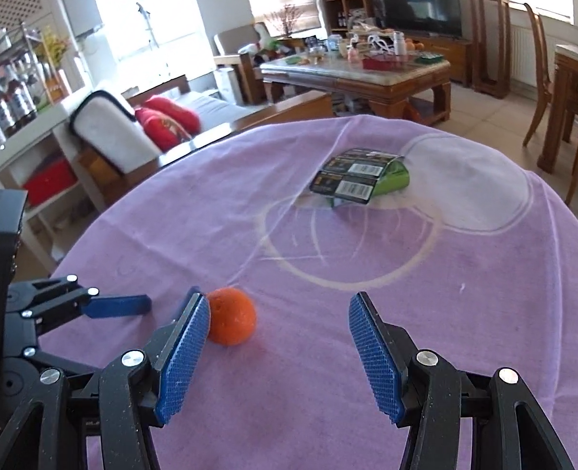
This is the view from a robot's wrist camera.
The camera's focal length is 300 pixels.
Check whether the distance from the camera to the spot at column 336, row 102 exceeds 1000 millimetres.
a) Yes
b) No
a
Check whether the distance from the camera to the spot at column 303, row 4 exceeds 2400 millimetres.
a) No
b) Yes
b
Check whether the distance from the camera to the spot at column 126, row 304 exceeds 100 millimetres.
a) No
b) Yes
b
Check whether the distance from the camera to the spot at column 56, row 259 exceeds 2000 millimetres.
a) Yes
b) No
b
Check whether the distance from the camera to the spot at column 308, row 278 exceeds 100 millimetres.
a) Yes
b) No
a
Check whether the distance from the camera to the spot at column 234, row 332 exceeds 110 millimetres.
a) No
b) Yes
b
